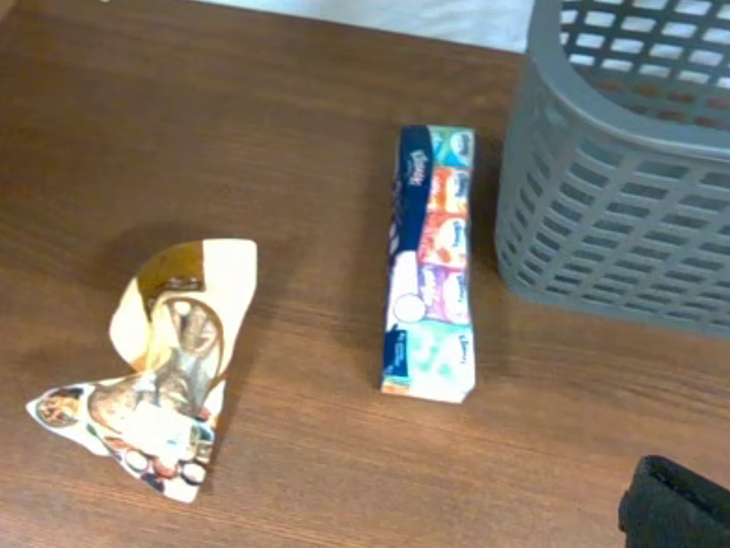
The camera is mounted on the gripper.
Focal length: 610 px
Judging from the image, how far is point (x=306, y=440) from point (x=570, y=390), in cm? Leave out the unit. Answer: 24
